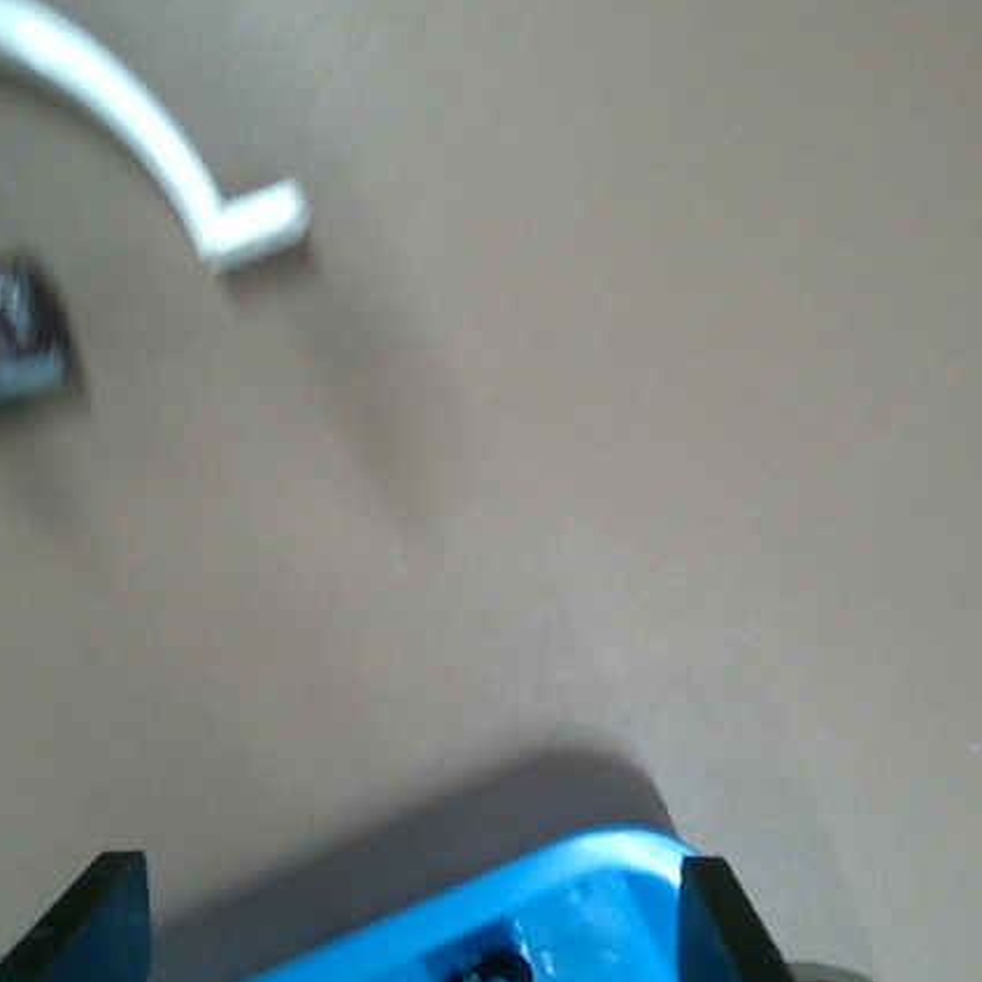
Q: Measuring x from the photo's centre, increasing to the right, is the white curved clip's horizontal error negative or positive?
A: negative
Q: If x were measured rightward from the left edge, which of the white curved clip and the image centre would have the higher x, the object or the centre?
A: the centre
